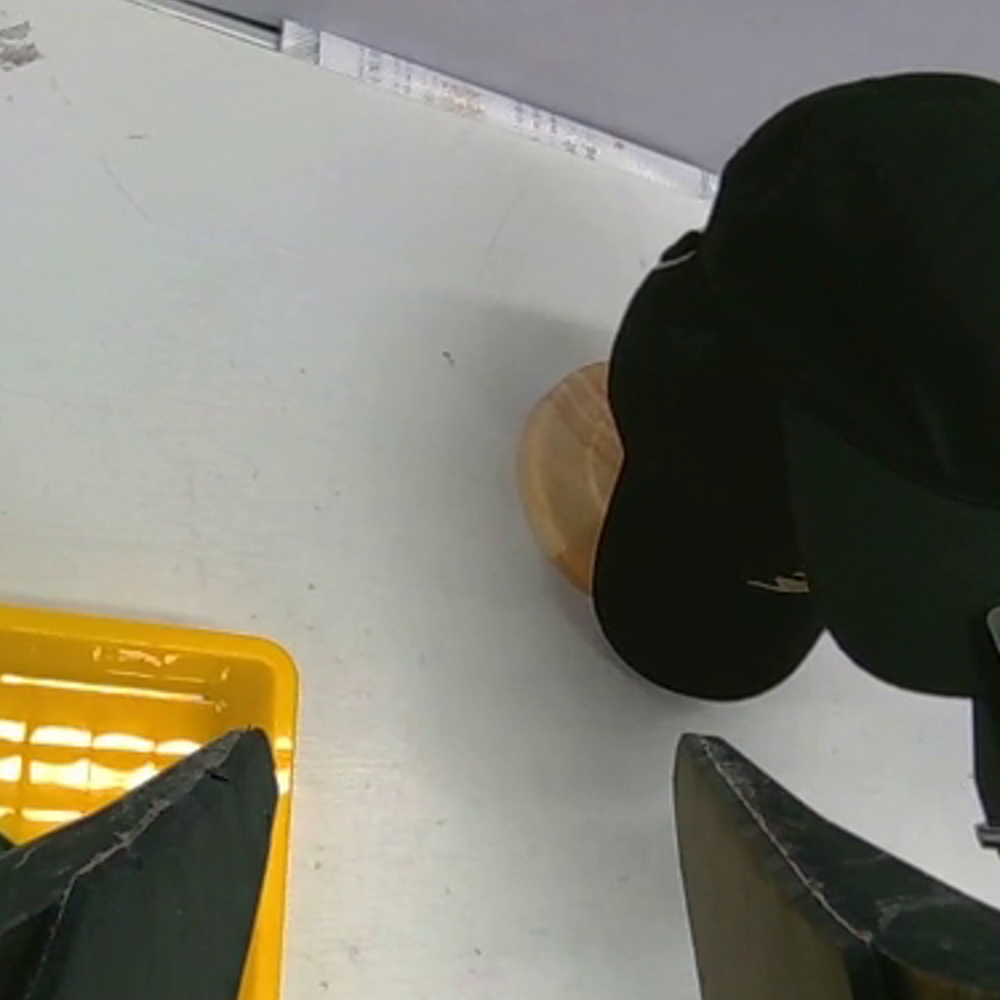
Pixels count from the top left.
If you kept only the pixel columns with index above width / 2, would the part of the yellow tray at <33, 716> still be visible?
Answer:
No.
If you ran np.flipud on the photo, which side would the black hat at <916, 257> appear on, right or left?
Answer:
Right.
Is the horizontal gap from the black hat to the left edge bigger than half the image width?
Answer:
Yes.
